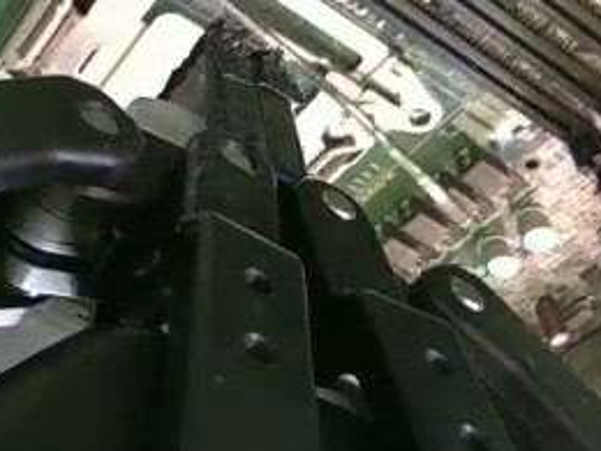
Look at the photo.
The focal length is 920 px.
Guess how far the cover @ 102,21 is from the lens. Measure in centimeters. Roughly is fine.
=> 19 cm
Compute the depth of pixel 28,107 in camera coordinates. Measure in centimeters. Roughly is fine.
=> 10 cm
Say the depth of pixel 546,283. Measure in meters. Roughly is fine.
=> 0.26 m
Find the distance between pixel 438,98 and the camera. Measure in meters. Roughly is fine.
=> 0.22 m
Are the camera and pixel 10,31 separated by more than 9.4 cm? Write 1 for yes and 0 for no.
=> 1
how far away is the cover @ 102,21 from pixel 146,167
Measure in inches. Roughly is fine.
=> 3 in
